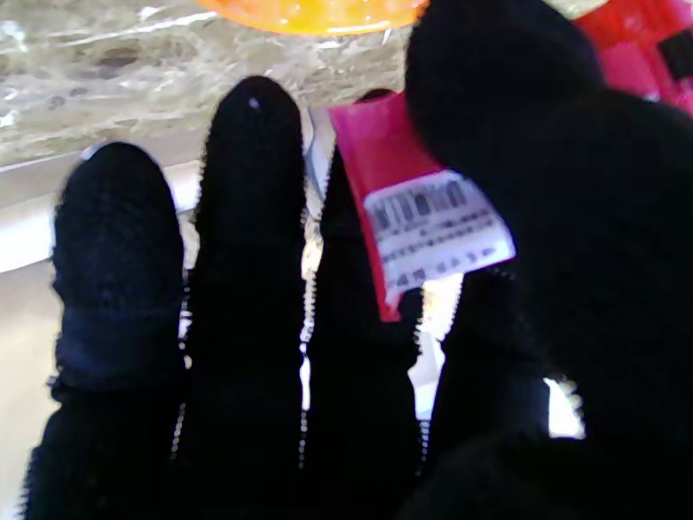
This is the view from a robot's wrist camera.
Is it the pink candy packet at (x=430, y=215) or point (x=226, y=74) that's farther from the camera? Point (x=226, y=74), I'd say.
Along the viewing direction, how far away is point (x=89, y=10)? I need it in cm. Its depth is about 21.7 centimetres.
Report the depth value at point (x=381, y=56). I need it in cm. 34.9 centimetres.
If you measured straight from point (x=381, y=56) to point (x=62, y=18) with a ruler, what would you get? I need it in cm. Estimated: 20.9 centimetres.
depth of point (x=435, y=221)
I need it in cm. The depth is 8.5 centimetres.
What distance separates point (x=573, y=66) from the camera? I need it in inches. That's 2.6 inches.
